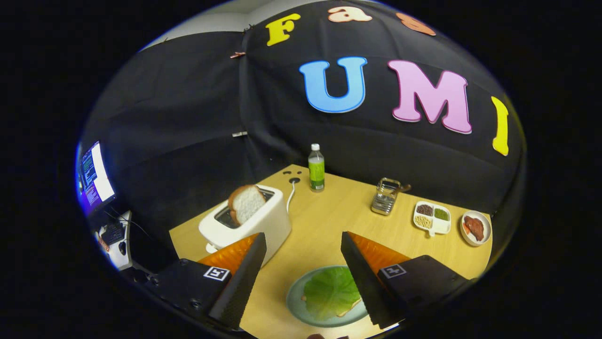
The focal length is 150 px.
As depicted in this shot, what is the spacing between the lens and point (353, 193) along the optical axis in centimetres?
57.5

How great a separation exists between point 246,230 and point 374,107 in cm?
61.8

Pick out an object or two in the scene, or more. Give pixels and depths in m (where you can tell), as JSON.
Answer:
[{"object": "toaster", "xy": [249, 225], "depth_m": 0.251}, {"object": "plate", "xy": [296, 301]}, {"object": "leafy greens", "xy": [331, 291]}]

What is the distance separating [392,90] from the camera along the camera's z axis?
0.425 meters

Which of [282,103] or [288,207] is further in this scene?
[282,103]

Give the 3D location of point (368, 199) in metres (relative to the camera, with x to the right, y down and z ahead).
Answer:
(0.236, 0.101, 0.532)

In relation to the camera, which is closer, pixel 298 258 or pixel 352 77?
pixel 298 258

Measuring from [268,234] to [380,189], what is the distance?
1.212 ft

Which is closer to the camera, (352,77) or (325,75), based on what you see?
(352,77)

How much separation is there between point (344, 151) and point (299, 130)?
0.269 metres

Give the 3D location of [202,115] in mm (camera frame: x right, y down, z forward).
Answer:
(-586, -393, 673)

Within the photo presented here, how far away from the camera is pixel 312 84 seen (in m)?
0.596

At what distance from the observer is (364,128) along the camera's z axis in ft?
1.878

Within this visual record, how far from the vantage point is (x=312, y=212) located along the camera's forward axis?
0.498 m

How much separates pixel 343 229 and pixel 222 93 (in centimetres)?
102.2

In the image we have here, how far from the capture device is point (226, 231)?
0.232 meters

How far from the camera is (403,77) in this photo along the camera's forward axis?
1.199 ft

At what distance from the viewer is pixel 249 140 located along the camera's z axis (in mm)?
935
